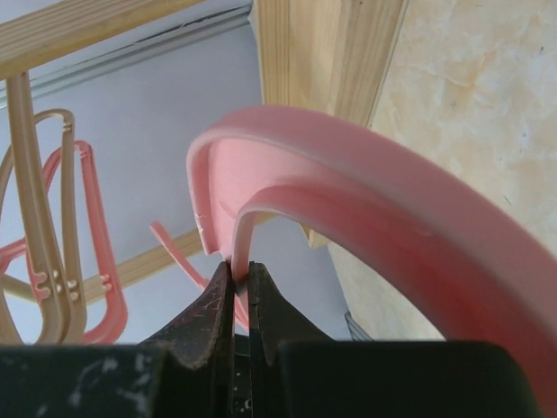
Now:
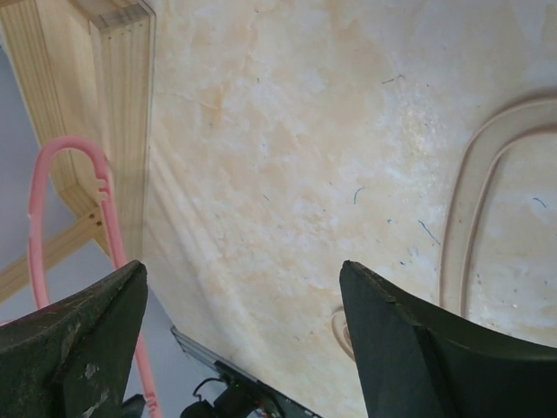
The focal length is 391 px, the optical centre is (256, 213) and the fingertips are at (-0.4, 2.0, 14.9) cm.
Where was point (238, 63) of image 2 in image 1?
[517, 28]
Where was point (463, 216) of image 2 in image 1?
out of view
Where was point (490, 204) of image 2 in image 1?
out of view
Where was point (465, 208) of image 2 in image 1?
out of view
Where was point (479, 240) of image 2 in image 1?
out of view
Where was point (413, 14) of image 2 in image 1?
out of view
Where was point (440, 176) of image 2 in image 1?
out of view
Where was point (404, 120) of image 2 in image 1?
out of view
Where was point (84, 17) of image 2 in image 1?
out of view
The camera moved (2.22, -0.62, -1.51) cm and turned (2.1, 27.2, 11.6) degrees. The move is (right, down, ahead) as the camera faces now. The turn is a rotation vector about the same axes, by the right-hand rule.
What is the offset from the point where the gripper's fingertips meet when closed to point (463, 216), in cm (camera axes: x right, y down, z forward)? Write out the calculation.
Same point in image 1: out of view, so can't triangulate
Estimated depth ≈ 22.0 cm
Right of the camera ≈ 11.8 cm
Down from the camera ≈ 0.2 cm
From the fingertips = (right, down, depth) − fingertips = (11.8, 0.2, 22.0) − (-0.4, 2.0, 14.9) = (12.2, -1.8, 7.1) cm
Between the fingers? no
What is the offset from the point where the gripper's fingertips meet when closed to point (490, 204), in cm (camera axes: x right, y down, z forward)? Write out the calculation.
Same point in image 1: out of view, so can't triangulate
Estimated depth ≈ 20.5 cm
Right of the camera = (x − centre x) × depth / focal length = (490 − 256) × 20.5 / 391 = 12.3 cm
Down from the camera = (y − centre y) × depth / focal length = (204 − 213) × 20.5 / 391 = -0.5 cm
From the fingertips = (right, down, depth) − fingertips = (12.3, -0.5, 20.5) − (-0.4, 2.0, 14.9) = (12.7, -2.5, 5.6) cm
Between the fingers? no
